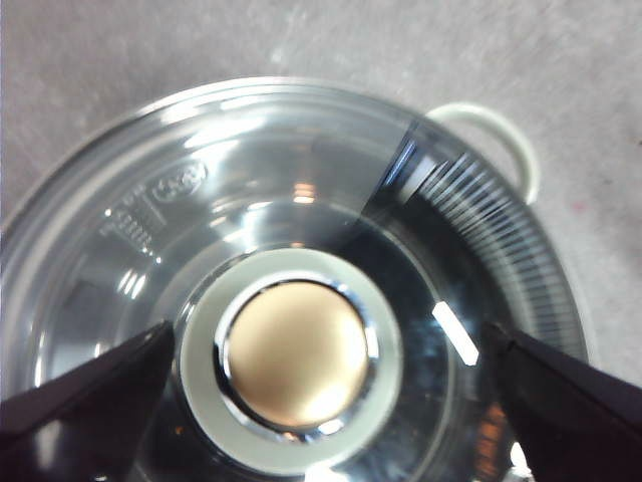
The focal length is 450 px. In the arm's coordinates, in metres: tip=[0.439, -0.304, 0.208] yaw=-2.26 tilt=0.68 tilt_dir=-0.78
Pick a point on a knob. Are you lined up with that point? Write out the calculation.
Knob: pixel (291, 356)
Going straight down, the gripper lands at: (328, 333)
Offset right in the picture ≈ -0.011 m
Offset up in the picture ≈ -0.007 m
Picture right, in the arm's axes = (cos(yaw), sin(yaw)) = (cos(-2.26), sin(-2.26)) = (-0.636, -0.772)
Picture up, in the arm's axes = (-sin(yaw), cos(yaw)) = (0.772, -0.636)
Move = offset right · picture right + offset up · picture up = -0.011 · (-0.636, -0.772) + (-0.007) · (0.772, -0.636) = (0.002, 0.013) m
Target = tip + move = (0.439, -0.304) + (0.002, 0.013) = (0.441, -0.291) m
Distance to move = √(0.002² + 0.013²) = 0.013 m
Lined up (within 0.02 m)? 0.013 < 0.02, so yes
